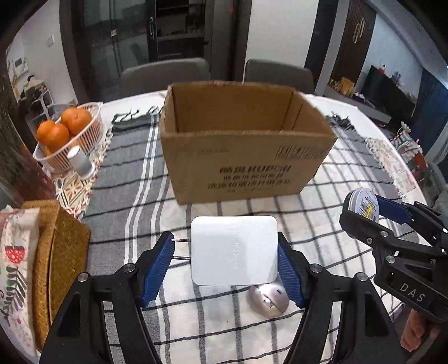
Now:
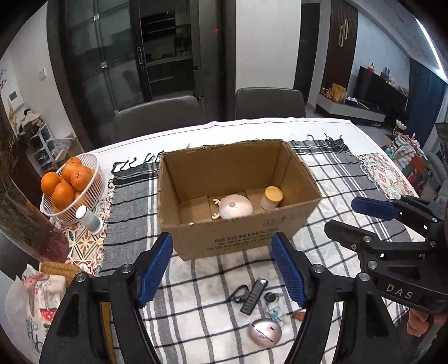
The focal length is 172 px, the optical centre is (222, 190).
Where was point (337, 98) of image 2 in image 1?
[345, 91]
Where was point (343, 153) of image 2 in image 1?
[350, 131]
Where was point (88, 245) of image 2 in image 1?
[76, 191]
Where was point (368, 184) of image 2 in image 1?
[373, 163]
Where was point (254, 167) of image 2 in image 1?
[264, 115]
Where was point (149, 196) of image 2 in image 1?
[148, 142]
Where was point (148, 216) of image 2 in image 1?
[145, 159]
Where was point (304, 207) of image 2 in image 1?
[320, 141]
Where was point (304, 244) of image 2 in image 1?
[313, 203]
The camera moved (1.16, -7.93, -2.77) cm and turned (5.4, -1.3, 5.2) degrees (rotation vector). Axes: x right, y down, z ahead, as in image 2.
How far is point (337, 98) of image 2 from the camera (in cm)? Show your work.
Same point in image 1: (345, 91)
Lens distortion: too large to triangulate
Estimated depth ~ 190.9 cm
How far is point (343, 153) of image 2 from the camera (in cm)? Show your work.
Same point in image 1: (350, 131)
Lens distortion: too large to triangulate
Estimated depth ~ 52.1 cm
